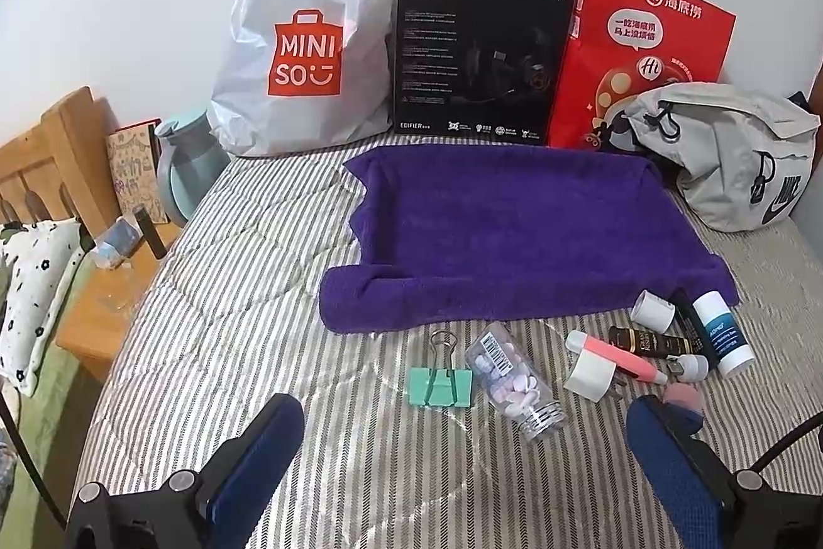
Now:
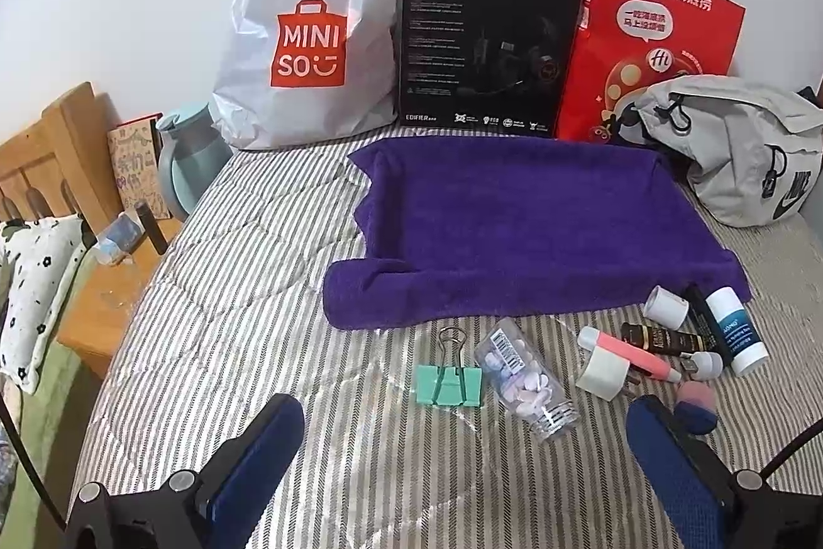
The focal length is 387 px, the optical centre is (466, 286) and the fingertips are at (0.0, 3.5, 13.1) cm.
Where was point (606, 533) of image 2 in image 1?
[593, 530]
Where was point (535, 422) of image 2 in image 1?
[523, 422]
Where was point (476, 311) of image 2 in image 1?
[468, 316]
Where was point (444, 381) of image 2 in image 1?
[436, 383]
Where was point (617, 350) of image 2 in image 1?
[604, 353]
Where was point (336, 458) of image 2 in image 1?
[332, 457]
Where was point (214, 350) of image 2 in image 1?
[214, 352]
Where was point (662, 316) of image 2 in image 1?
[649, 320]
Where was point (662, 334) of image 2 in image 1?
[649, 337]
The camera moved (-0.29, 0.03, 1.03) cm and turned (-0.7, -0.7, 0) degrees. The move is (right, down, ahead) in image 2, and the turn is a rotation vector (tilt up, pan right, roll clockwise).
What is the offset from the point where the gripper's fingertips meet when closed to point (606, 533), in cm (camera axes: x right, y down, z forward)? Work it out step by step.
Match in image 1: (593, 530)
Lens distortion: too large to triangulate
Estimated depth ≈ 19.0 cm
Right of the camera ≈ 8.6 cm
Down from the camera ≈ 15.1 cm
Offset = (right, down, depth) - fingertips = (8.6, 15.1, 19.0) - (0.0, 3.5, 13.1) = (8.6, 11.6, 5.9) cm
Between the fingers? no
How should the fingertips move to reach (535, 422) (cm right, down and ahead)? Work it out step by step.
Match in image 1: (523, 422)
Lens distortion: small
Corrected for the turn = (523, 422) rotated by (0.7, 0.7, 0) degrees = (528, 417)
Disparity in x = 528 - 535 = -7 px, too small to triangulate
Estimated depth ≈ 22.4 cm
Right of the camera ≈ 4.2 cm
Down from the camera ≈ 8.4 cm
Offset = (right, down, depth) - fingertips = (4.2, 8.4, 22.4) - (0.0, 3.5, 13.1) = (4.2, 4.9, 9.3) cm
Between the fingers? no
